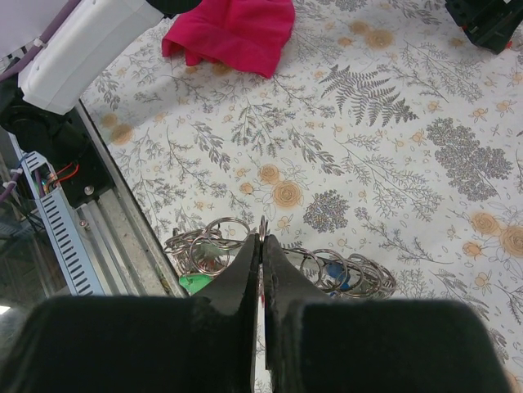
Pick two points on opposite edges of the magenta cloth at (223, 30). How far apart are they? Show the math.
True size ≈ 18.3 cm
Edges: (174, 23), (288, 40)
Size in the image = √((288 - 174)² + (40 - 23)²) = 115 px
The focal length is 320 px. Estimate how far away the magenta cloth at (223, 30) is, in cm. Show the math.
Depth = focal length × true size / size in the image = 320 × 18.3 / 115 = 50.9 cm
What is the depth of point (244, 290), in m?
0.083
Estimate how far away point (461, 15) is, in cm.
43.4
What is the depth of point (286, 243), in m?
0.417
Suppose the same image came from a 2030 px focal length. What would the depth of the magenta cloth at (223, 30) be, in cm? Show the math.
Depth = focal length × true size / size in the image = 2030 × 18.3 / 115 = 323.0 cm
